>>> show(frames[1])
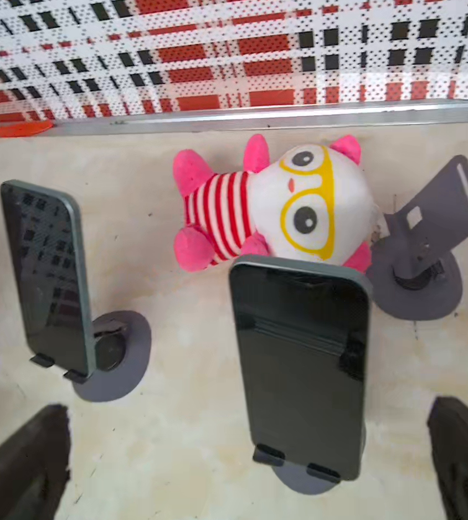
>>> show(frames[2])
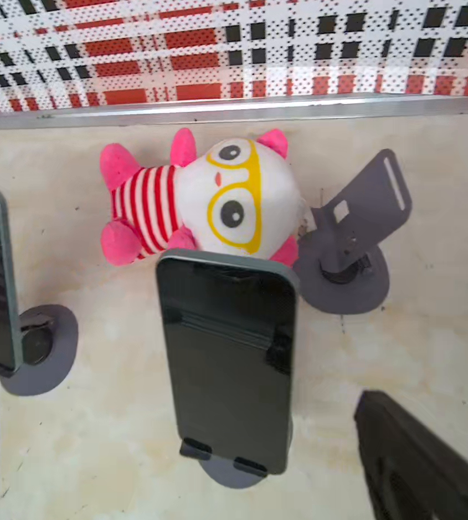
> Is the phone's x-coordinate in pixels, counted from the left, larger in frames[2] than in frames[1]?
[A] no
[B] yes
A
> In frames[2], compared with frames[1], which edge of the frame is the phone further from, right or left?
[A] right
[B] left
A
